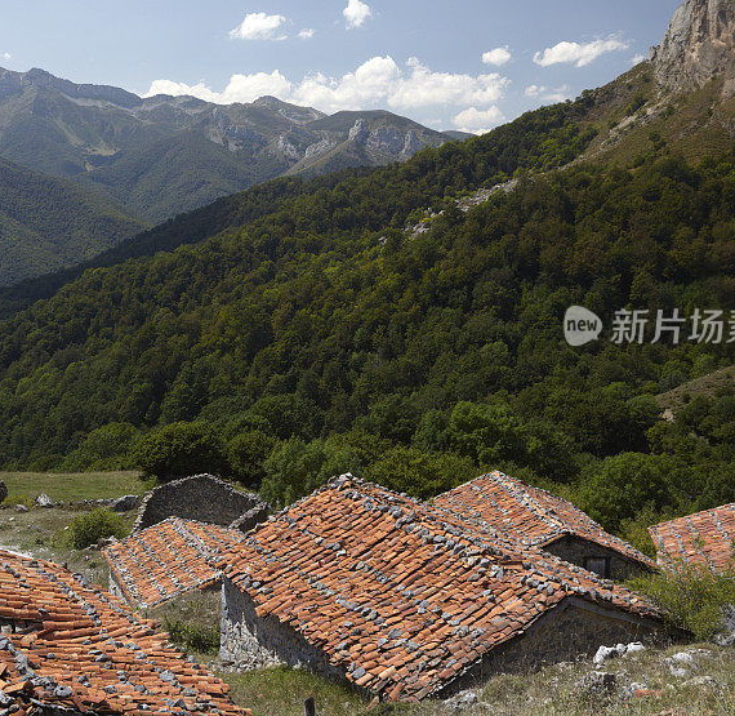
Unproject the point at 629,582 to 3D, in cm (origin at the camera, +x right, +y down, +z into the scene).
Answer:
(501, 428, 1308)

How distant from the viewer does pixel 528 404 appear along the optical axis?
53.9 m

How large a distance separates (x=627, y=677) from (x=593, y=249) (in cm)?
6617

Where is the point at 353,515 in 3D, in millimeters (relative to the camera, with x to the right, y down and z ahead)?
(-256, 2794, 11855)

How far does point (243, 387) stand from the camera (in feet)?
231

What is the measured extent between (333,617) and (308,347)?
2524 inches

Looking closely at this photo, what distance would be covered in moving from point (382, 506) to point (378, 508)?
3.3 inches

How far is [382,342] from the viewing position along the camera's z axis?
233 ft

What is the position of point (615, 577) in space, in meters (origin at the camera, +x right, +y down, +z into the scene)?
(5.98, 5.29, 16.51)

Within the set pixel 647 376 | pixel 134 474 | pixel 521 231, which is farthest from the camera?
pixel 521 231

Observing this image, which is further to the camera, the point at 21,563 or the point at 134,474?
the point at 134,474

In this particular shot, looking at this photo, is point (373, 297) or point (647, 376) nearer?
point (647, 376)

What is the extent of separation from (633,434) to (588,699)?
46.1m

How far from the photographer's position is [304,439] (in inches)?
2152

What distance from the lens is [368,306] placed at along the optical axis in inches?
2976

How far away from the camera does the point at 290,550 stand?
11.4 m

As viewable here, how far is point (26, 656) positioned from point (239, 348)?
2780 inches

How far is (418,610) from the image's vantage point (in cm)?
922

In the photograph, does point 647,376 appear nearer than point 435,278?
Yes

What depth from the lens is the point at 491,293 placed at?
70.0m

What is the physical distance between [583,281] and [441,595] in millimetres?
65565

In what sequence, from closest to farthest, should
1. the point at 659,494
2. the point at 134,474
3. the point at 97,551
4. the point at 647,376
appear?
the point at 97,551
the point at 659,494
the point at 134,474
the point at 647,376

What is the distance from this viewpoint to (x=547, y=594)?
8.85 m
